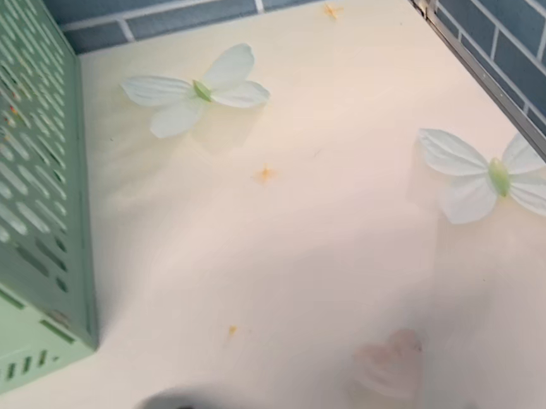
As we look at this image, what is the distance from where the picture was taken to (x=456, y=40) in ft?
1.402

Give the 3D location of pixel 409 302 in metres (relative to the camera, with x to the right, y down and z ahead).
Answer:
(0.077, 0.052, 0.232)

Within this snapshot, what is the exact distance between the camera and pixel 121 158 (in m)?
0.340

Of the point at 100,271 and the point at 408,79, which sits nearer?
the point at 100,271

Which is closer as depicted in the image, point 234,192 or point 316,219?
point 316,219

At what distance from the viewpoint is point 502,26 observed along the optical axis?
1.129ft

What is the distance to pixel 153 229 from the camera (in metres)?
0.298

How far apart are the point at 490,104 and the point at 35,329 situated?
0.307m

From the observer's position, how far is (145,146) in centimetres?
34.4

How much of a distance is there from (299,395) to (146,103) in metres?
0.245

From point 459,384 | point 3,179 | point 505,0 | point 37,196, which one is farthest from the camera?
point 505,0

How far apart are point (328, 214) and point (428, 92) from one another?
13.6 centimetres

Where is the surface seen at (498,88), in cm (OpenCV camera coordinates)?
(22.2, -10.8, 37.7)

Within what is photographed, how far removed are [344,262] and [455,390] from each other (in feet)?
0.296

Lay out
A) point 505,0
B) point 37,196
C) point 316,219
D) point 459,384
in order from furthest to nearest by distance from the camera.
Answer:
point 505,0 → point 316,219 → point 37,196 → point 459,384

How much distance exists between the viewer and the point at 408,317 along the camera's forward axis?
8.96 inches

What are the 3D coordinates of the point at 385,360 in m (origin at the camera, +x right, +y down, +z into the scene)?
(0.059, 0.075, 0.218)

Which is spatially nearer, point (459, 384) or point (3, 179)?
point (459, 384)

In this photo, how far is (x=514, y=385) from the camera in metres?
0.195

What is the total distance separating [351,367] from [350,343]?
11 mm

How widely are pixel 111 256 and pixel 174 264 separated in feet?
0.126

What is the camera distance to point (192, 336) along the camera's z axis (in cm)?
25.1

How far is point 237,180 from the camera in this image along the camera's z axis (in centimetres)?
30.9
